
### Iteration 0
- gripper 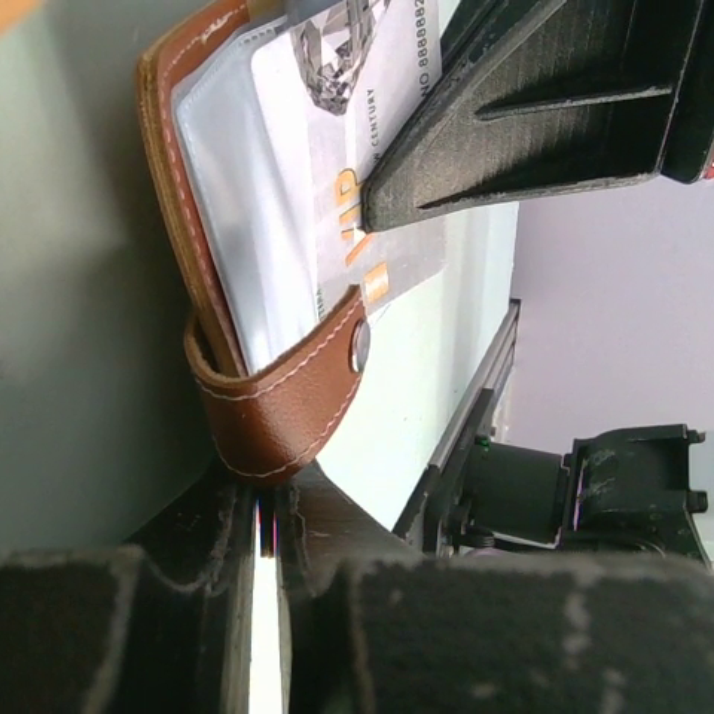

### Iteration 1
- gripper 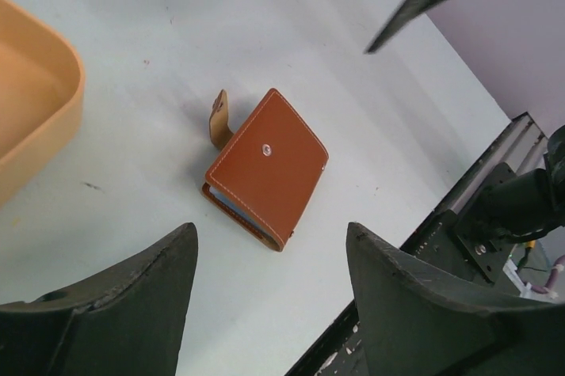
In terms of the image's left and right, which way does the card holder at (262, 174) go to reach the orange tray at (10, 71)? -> left
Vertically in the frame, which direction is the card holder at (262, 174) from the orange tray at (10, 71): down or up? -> down
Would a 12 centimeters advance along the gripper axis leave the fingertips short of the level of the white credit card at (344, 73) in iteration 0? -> no
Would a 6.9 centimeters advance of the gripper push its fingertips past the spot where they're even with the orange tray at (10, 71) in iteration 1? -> no
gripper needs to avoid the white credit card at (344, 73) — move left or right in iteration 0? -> left
